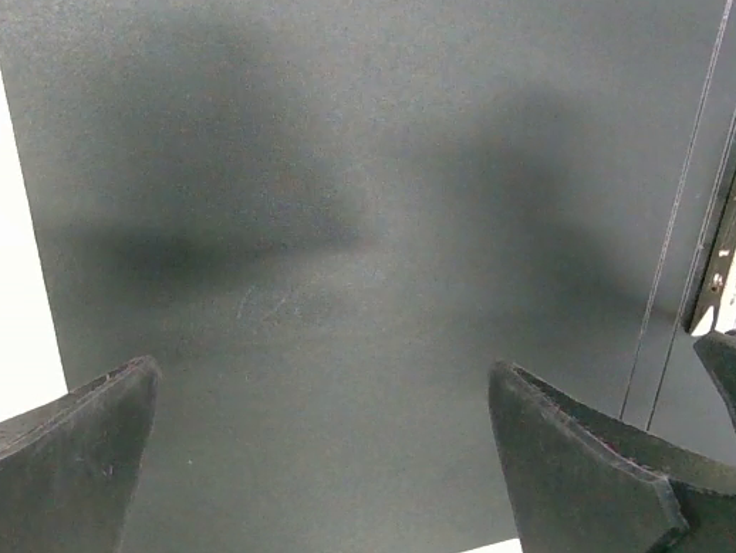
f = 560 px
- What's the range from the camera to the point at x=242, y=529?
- 8.7 in
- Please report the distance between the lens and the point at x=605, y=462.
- 3.2 in
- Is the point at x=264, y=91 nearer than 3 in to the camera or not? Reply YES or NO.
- NO
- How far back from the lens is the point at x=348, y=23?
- 6.5 in
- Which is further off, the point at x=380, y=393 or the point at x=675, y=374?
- The point at x=675, y=374
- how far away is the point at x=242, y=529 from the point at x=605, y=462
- 7.1 in
